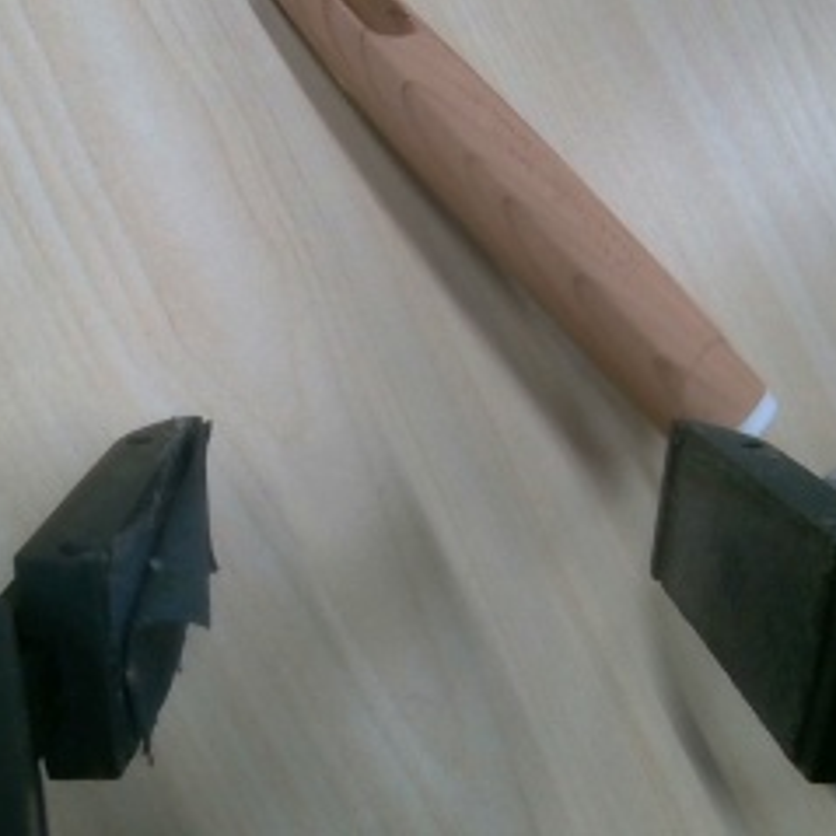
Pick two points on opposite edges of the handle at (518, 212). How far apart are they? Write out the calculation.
Actual size: about 2.2 cm
Opposite edges: (482, 247), (569, 166)
Apparent size = sqrt((569 - 482)^2 + (247 - 166)^2) = 119 px
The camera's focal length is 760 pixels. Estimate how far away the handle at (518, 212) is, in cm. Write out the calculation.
Distance from the camera = focal length * actual size / apparent size = 760 * 2.2 / 119 = 14.1 cm
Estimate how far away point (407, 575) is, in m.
0.136
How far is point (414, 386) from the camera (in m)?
0.143
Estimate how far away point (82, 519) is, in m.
0.071
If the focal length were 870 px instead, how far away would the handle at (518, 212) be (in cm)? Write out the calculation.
Distance from the camera = focal length * actual size / apparent size = 870 * 2.2 / 119 = 16.1 cm
